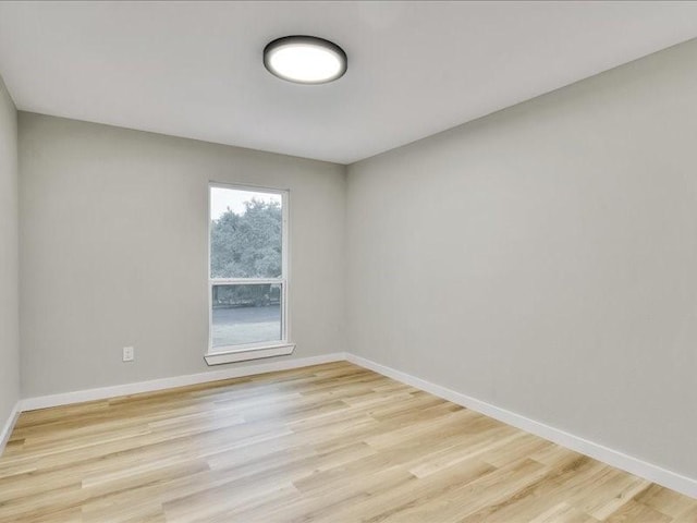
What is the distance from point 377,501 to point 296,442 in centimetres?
82

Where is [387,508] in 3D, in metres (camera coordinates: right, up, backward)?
(0.19, -1.23, -2.02)

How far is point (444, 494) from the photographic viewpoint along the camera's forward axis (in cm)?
214

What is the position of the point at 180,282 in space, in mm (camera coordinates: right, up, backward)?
(-1632, -206, -3932)

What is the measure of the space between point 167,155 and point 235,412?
8.01ft

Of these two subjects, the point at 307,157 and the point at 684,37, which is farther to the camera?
the point at 307,157

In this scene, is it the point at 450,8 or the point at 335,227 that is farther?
the point at 335,227

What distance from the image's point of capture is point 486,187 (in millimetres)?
3281

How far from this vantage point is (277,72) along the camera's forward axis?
96.4 inches

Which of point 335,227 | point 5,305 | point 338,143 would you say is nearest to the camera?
point 5,305

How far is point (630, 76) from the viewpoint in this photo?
2.40 metres

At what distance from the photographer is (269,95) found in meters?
2.91

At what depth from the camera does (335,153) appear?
4.45 meters

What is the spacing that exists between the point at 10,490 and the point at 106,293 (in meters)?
1.76

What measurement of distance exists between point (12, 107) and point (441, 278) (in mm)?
3671

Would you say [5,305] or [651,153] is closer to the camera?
[651,153]

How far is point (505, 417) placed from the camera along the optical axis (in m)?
3.09

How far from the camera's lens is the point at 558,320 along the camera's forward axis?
9.05ft

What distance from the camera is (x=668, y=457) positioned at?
2.22 m

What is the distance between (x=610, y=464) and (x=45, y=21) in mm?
3954

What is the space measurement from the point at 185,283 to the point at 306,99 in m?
2.14

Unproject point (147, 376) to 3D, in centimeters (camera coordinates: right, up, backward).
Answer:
(-187, -107, -377)

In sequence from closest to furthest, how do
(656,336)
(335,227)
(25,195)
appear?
1. (656,336)
2. (25,195)
3. (335,227)
